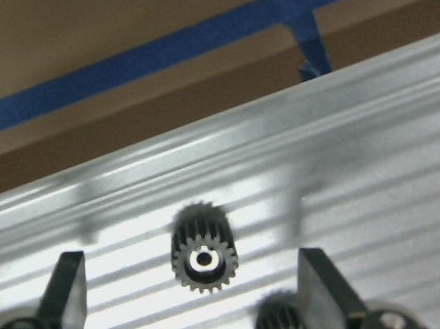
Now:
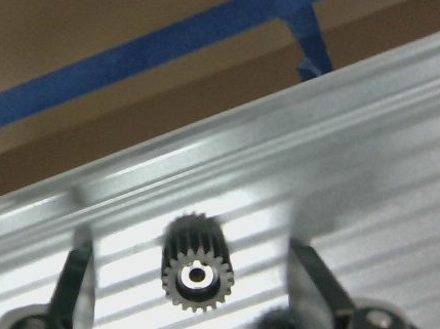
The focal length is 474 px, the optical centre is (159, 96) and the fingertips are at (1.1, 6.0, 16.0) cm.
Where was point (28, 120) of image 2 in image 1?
[47, 116]
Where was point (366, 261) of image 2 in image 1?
[360, 249]
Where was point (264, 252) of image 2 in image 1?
[266, 239]
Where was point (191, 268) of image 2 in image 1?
[198, 253]
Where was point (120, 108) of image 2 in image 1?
[133, 105]
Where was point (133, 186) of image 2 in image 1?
[145, 177]
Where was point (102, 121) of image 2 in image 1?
[115, 117]
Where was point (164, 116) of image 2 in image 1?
[174, 113]
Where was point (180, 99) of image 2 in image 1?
[189, 98]
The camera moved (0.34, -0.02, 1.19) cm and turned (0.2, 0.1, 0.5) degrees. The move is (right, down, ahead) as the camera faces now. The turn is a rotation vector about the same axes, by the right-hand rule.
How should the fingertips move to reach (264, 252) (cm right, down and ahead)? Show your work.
Match in image 1: (266, 239)
Lens distortion: small
Corrected for the turn = (266, 239) rotated by (-0.2, -0.1, -0.5) degrees = (266, 240)
Shift in y = 240 - 252 = -12 px
Pixels from centre = 240 - 96 = 144 px
Depth = (focal length * move down - pixels from centre * move ahead) / shift = (474 * (-0.02) - 144 * 1.19) / (-12) = (-9.48 - 171.36) / (-12) = -180.84 / (-12) = 15.1 cm
Right of the camera = (x - centre x) * depth / focal length = (264 - 159) * 15.1 / 474 = 3.3 cm
Down from the camera = (y - centre y) * depth / focal length = (252 - 96) * 15.1 / 474 = 5.0 cm
From the fingertips = (right, down, depth) - fingertips = (3.3, 5.0, 15.1) - (1.1, 6.0, 16.0) = (2.2, -1.0, -0.9) cm
Between the fingers? maybe
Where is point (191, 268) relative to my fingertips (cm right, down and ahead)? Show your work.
Match in image 1: (198, 253)
Lens distortion: small
Corrected for the turn = (198, 253) rotated by (-0.2, -0.1, -0.5) degrees = (199, 254)
Shift in y = 254 - 268 = -14 px
Pixels from centre = 254 - 96 = 158 px
Depth = (focal length * move down - pixels from centre * move ahead) / shift = (474 * (-0.02) - 158 * 1.19) / (-14) = (-9.48 - 188.02) / (-14) = -197.5 / (-14) = 14.1 cm
Right of the camera = (x - centre x) * depth / focal length = (191 - 159) * 14.1 / 474 = 1.0 cm
Down from the camera = (y - centre y) * depth / focal length = (268 - 96) * 14.1 / 474 = 5.1 cm
From the fingertips = (right, down, depth) - fingertips = (1.0, 5.1, 14.1) - (1.1, 6.0, 16.0) = (-0.1, -0.9, -1.9) cm
Between the fingers? maybe
